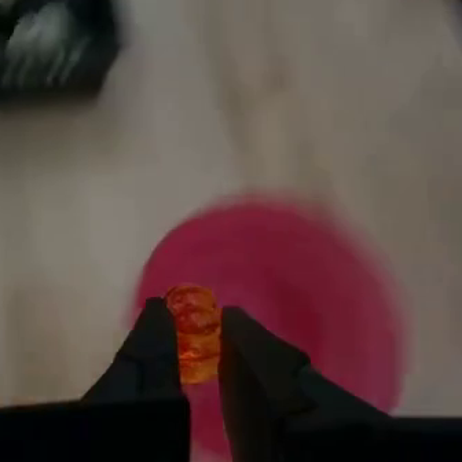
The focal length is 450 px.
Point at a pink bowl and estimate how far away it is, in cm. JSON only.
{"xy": [263, 249], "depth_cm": 23.7}
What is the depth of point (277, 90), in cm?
27.5
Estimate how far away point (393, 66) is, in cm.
29.4
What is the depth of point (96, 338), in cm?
21.5
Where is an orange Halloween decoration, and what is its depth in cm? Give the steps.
Location: (193, 307)
Opposite edges: (189, 285), (207, 379)
Apparent size = √((207 - 189)² + (379 - 285)²) = 96 px
Real size ≈ 2.4 cm
Distance from the camera = focal length × real size / apparent size = 450 × 2.4 / 96 = 11.2 cm
